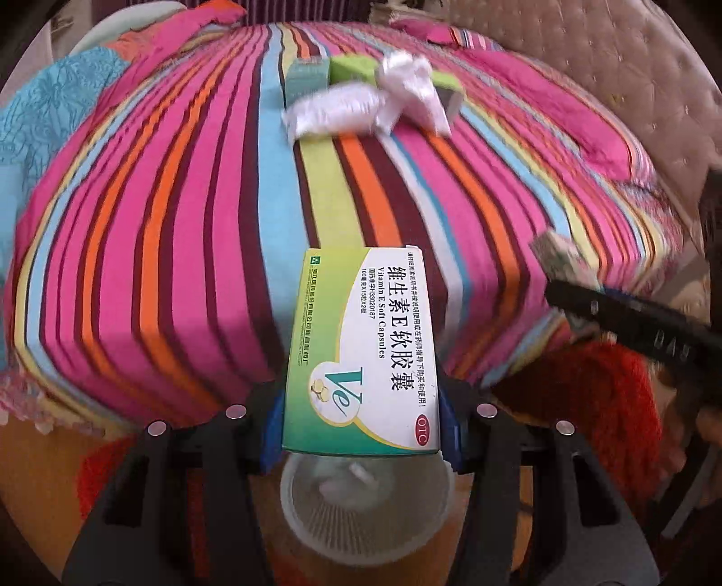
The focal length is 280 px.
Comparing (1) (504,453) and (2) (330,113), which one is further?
(2) (330,113)

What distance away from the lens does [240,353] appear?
16.6 cm

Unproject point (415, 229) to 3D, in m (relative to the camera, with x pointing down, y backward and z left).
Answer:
(-0.046, -0.195, -0.039)

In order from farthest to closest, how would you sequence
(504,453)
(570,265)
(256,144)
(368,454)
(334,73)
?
(334,73), (256,144), (570,265), (368,454), (504,453)

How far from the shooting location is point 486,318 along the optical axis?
21.0 centimetres

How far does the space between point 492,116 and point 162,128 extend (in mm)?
482

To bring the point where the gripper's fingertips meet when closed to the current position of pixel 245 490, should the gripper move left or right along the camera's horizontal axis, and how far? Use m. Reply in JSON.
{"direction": "left", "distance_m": 0.026}

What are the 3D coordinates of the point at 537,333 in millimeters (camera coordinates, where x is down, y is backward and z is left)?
(51, -295, -221)

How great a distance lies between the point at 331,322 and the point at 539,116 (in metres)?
0.68

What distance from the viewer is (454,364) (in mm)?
273

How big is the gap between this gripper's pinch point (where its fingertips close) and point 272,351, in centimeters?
7.0

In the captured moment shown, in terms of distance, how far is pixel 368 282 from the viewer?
0.354 ft

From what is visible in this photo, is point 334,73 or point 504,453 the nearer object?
point 504,453

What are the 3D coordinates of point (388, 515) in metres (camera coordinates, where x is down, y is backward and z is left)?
(0.421, -0.398, -0.053)

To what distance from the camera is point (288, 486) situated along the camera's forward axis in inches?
12.14

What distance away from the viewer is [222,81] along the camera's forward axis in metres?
0.31

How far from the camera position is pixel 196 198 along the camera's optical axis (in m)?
0.18

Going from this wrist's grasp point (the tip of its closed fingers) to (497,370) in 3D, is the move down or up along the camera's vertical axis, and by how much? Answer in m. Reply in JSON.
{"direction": "down", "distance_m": 0.080}

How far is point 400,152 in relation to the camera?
0.24 m

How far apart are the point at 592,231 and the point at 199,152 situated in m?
0.45

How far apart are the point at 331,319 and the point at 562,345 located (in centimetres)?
46.3

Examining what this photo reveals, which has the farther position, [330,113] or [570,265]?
[330,113]

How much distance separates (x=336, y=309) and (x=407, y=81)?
223 millimetres

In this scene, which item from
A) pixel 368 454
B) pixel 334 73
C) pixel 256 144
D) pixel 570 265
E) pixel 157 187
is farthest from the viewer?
pixel 334 73

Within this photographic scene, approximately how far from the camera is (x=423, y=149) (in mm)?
248

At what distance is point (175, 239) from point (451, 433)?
203mm

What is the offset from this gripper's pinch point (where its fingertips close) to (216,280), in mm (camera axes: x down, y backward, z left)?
(-43, -30, 92)
